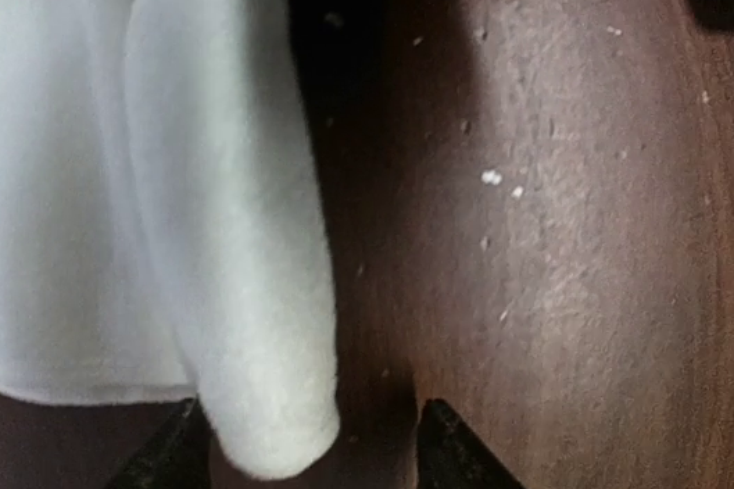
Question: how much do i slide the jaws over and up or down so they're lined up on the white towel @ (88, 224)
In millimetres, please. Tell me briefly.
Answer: Shift 52 millimeters left and 36 millimeters up.

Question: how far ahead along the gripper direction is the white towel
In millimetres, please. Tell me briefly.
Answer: That'd be 24 millimeters.

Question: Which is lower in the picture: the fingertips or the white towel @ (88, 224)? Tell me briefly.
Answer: The fingertips are lower in the picture.

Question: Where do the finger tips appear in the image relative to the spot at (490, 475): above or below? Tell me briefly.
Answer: The finger tips appear above the spot at (490, 475) in the image.

